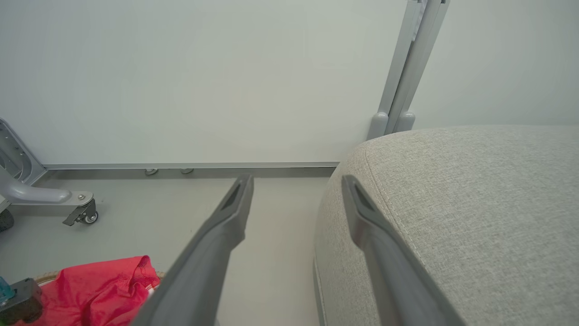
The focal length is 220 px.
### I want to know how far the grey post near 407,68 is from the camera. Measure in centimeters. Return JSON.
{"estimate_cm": 48.5}

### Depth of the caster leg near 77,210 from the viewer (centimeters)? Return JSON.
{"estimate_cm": 52.6}

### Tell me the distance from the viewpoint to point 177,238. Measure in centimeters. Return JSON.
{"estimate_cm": 53.1}

